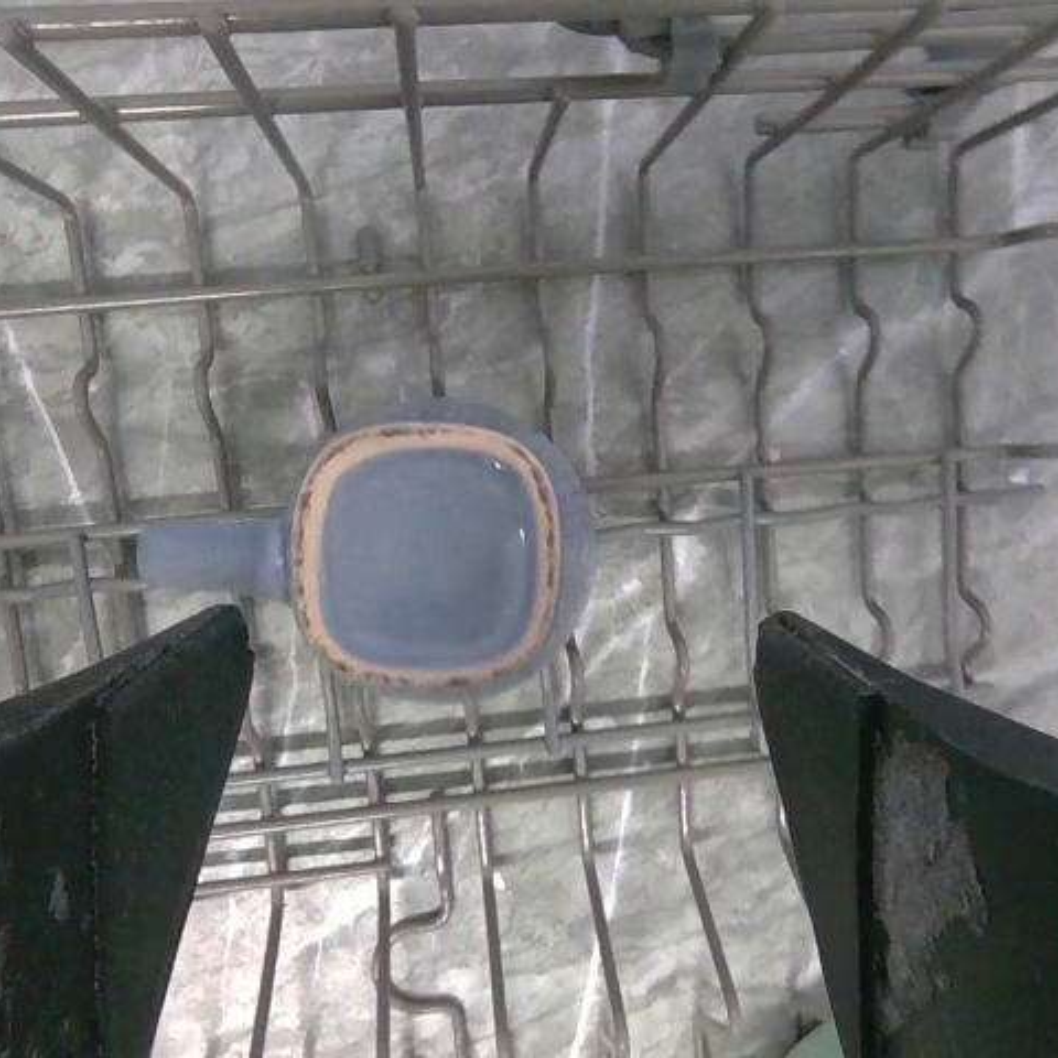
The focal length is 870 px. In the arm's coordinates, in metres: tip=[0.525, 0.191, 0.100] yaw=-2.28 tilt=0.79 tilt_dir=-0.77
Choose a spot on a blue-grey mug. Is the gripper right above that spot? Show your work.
Blue-grey mug: at (430, 552)
Where the gripper would land: (516, 620)
Offset right in the picture ≈ -0.015 m
Offset up in the picture ≈ 0.012 m
Picture right, in the arm's axes = (cos(yaw), sin(yaw)) = (cos(-2.28), sin(-2.28)) = (-0.651, -0.759)
Picture up, in the arm's axes = (-sin(yaw), cos(yaw)) = (0.759, -0.651)
Move = offset right × picture right + offset up × picture up = -0.015 × (-0.651, -0.759) + 0.012 × (0.759, -0.651) = (0.019, 0.004) m
Target = tip + move = (0.525, 0.191) + (0.019, 0.004) = (0.544, 0.195) m
Distance to move = √(0.019² + 0.004²) = 0.019 m
Lined up (within 0.02 m)? 0.019 < 0.02, so yes
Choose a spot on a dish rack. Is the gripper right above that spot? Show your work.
Dish rack: at (871, 265)
Where the gripper would land: (516, 620)
Offset right in the picture ≈ 0.102 m
Offset up in the picture ≈ 0.081 m
Picture right, in the arm's axes = (cos(yaw), sin(yaw)) = (cos(-2.28), sin(-2.28)) = (-0.651, -0.759)
Picture up, in the arm's axes = (-sin(yaw), cos(yaw)) = (0.759, -0.651)
Move = offset right × picture right + offset up × picture up = 0.102 × (-0.651, -0.759) + 0.081 × (0.759, -0.651) = (-0.005, -0.130) m
Target = tip + move = (0.525, 0.191) + (-0.005, -0.130) = (0.520, 0.061) m
Distance to move = √((-0.005)² + (-0.130)²) = 0.130 m
Lined up (within 0.02 m)? 0.130 ≥ 0.02, so no
